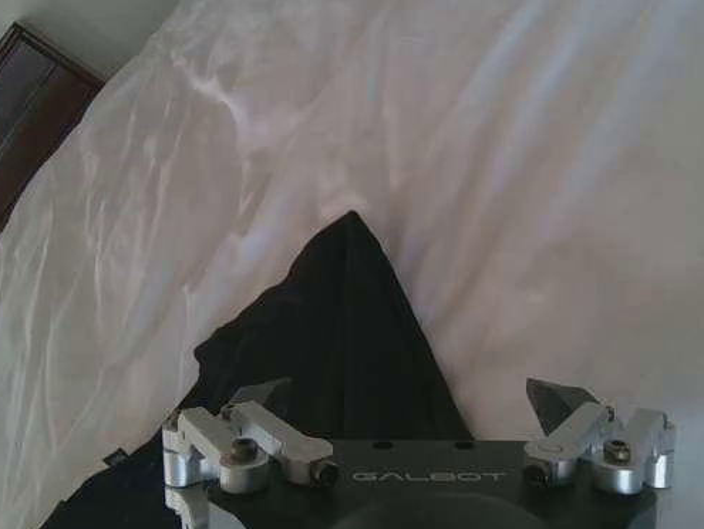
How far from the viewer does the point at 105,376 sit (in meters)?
0.533

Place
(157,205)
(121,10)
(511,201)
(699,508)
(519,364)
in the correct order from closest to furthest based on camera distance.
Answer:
1. (699,508)
2. (519,364)
3. (511,201)
4. (157,205)
5. (121,10)

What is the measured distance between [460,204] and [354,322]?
3.62 inches

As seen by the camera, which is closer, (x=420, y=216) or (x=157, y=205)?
(x=420, y=216)

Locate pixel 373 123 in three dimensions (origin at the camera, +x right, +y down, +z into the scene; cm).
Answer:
(1.7, -10.6, 41.8)

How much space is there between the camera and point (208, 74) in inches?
32.33

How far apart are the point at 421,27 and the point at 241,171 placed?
245mm

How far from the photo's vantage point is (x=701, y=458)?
179mm

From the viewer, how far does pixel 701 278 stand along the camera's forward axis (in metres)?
0.204

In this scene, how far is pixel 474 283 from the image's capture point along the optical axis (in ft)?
0.948

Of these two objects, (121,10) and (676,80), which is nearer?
(676,80)

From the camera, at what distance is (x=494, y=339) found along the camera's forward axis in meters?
0.264

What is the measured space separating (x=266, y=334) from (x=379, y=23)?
0.278 m

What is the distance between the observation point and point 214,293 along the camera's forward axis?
0.471m

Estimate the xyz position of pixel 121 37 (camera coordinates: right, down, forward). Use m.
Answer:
(-1.275, -1.261, 3.149)

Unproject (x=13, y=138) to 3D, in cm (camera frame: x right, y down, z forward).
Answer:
(-160.3, -59.9, 271.9)

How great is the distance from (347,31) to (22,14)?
311.6cm

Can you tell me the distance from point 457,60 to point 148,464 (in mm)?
353

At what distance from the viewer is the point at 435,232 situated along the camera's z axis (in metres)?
0.327

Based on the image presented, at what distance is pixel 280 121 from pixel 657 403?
44.5 centimetres

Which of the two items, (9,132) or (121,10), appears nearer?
(9,132)

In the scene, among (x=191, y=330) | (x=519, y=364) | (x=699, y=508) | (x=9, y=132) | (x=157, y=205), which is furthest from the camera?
(x=9, y=132)

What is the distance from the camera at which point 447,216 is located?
32.6 centimetres
